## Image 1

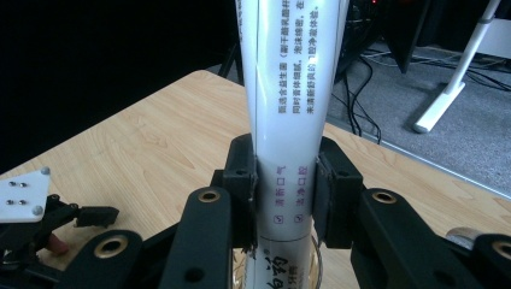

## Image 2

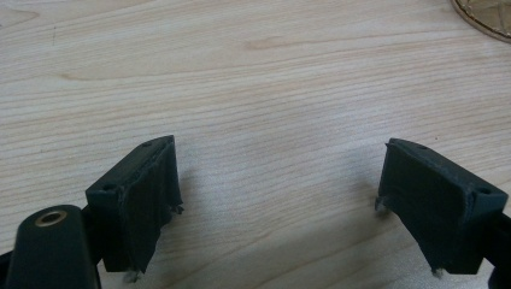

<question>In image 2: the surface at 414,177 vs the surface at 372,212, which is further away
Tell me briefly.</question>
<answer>the surface at 372,212</answer>
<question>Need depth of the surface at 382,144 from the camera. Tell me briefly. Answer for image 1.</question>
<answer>1222 mm or so.</answer>
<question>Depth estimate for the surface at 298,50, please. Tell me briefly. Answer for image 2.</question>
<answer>Estimated at 138 mm.</answer>
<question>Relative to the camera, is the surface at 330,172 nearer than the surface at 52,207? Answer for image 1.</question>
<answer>Yes.</answer>
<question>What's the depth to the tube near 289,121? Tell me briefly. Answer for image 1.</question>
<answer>Depth: 80 mm.</answer>
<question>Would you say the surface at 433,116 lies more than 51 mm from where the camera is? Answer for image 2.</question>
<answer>Yes.</answer>
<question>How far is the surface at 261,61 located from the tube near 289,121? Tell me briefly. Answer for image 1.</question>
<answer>19 mm</answer>
